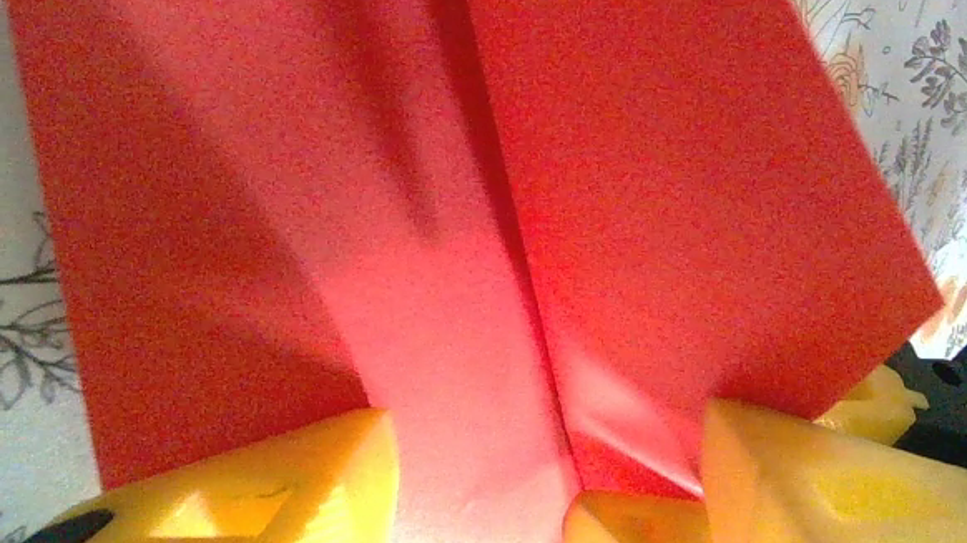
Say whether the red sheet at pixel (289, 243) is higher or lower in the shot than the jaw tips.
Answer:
higher
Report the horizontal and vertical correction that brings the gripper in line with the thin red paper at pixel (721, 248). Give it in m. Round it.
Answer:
right by 0.02 m, up by 0.03 m
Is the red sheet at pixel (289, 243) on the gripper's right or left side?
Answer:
left
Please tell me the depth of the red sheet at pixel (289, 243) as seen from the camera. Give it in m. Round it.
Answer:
roughly 0.08 m
